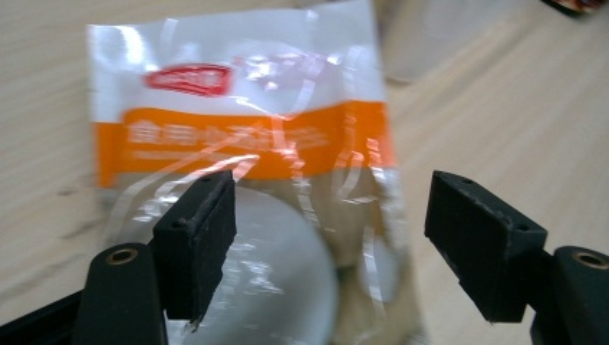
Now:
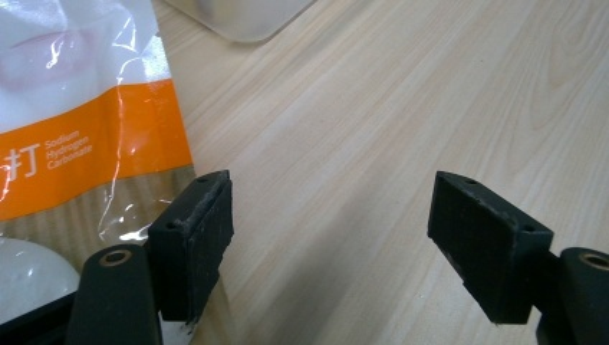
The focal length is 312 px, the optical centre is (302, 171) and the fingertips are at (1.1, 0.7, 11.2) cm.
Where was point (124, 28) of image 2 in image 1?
[355, 59]
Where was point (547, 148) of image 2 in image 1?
out of view
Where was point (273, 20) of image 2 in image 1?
[415, 66]
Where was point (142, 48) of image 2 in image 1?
[368, 77]
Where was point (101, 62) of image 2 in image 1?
[337, 82]
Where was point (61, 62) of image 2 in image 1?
[304, 77]
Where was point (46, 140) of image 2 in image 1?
[289, 129]
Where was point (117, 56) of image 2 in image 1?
[351, 80]
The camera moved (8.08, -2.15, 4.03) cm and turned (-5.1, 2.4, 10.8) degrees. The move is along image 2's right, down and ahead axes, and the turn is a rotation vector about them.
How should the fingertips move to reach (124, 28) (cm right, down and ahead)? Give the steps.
Same point in image 1: (355, 59)
Lens distortion: small
Without the rotation = (355, 59) rotated by (5.1, -2.4, -10.8) degrees = (318, 20)
Shift in x = 318 - 124 = 194 px
Pixels from centre = 318 - 302 = 16 px
Depth = (focal length * move right - pixels from centre * move ahead) / shift = (312 * 8.08 - 16 * 4.03) / 194 = (2520.96 - 64.48) / 194 = 2456.48 / 194 = 12.7 cm
Right of the camera ≈ -7.4 cm
Down from the camera ≈ -5.9 cm
From the fingertips = (right, down, depth) - fingertips = (-7.4, -5.9, 12.7) - (1.1, 0.7, 11.2) = (-8.5, -6.6, 1.5) cm
Is that point where the fingertips would close? no
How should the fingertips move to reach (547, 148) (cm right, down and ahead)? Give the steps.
Same point in image 1: out of view, so can't triangulate
Depth ≈ 17.7 cm
Right of the camera ≈ 14.1 cm
Down from the camera ≈ -1.3 cm
From the fingertips = (right, down, depth) - fingertips = (14.1, -1.3, 17.7) - (1.1, 0.7, 11.2) = (13.0, -2.0, 6.5) cm
Is that point where the fingertips would close? no
